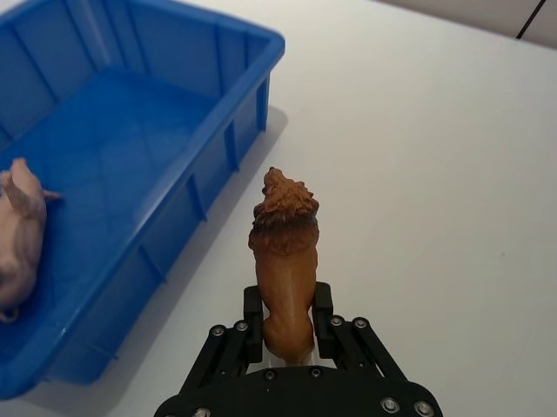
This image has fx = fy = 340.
Operator: At what distance from the camera does the brown doll seen at (286, 252) appear? Answer in a sentence.
Robot: The brown doll seen at (286, 252) lies at roughly 15.6 cm from the camera.
Operator: Say the depth of the point at (50, 90). Answer in a sentence.
Robot: The point at (50, 90) has a depth from the camera of 26.6 cm.
Operator: Which one is less deep in the scene, the point at (44, 238) or the point at (401, 16)? Answer in a sentence.
Robot: Out of the point at (44, 238) and the point at (401, 16), closest to the camera is the point at (44, 238).
